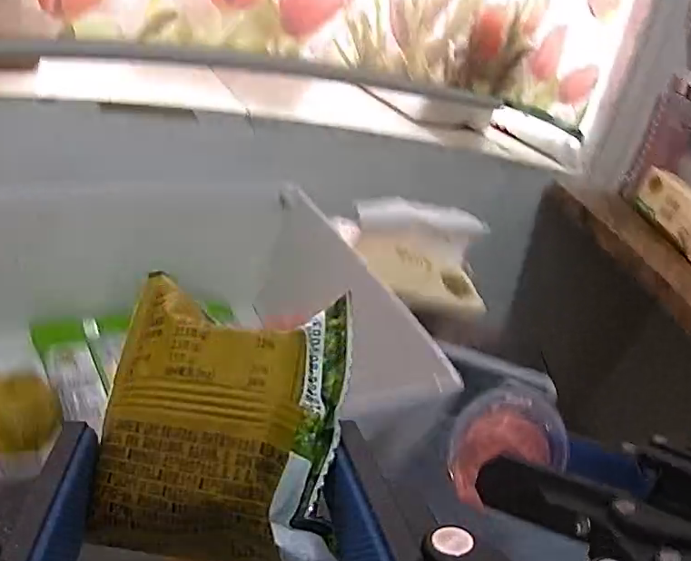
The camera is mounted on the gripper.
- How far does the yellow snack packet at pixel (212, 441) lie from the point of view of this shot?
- 100 mm
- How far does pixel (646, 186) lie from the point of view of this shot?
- 779 mm
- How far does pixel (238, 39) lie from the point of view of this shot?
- 457 mm
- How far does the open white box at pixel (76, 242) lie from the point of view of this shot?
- 336 mm
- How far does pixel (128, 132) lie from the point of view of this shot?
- 458 mm
